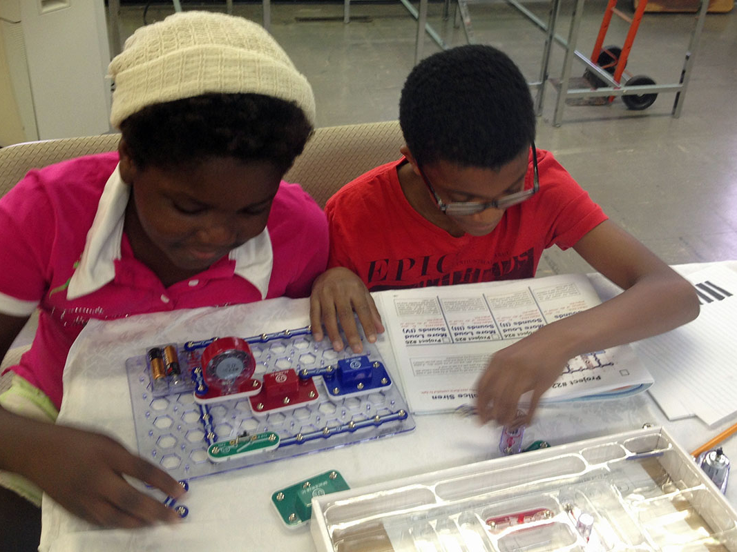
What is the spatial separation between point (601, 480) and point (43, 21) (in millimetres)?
2533

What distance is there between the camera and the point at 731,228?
266cm

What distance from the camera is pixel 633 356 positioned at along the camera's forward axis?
908 millimetres

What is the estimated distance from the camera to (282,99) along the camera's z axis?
0.74 metres

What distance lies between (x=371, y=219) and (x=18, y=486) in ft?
2.09

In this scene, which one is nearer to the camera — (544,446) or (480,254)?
(544,446)

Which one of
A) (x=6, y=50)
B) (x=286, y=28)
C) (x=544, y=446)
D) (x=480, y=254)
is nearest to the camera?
(x=544, y=446)

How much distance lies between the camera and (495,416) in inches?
30.6

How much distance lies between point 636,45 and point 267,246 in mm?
4225

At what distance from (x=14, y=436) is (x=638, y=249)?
879 mm

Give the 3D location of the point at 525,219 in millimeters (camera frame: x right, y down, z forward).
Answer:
(259, -93, 1144)

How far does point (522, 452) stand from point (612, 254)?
444mm

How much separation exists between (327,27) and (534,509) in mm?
4387

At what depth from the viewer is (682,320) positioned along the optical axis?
3.15ft

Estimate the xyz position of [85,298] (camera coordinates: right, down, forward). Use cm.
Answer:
(-38, 3, 92)

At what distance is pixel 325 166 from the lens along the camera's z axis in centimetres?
128

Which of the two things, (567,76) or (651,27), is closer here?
(567,76)

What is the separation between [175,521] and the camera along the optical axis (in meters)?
0.64

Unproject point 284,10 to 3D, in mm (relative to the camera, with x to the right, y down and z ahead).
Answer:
(-595, -1888, 4905)

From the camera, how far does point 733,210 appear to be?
2.78 meters

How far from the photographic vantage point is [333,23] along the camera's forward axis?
4.71 metres

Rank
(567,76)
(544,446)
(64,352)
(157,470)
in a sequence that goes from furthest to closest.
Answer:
(567,76), (64,352), (544,446), (157,470)

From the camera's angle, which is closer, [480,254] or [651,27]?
[480,254]
